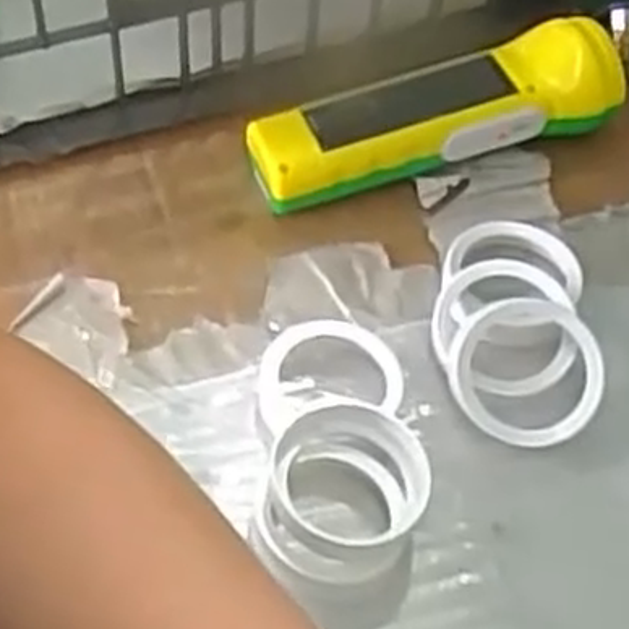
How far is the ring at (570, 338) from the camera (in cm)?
41.3
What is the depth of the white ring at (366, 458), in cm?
39.4
